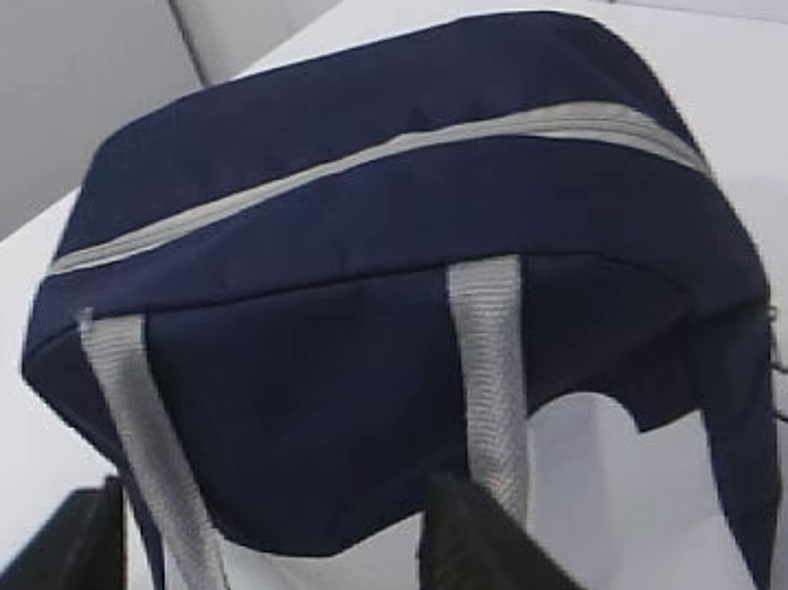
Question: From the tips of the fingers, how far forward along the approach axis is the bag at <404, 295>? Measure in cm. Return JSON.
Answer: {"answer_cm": 17.5}

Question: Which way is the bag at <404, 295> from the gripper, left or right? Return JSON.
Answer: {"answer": "right"}

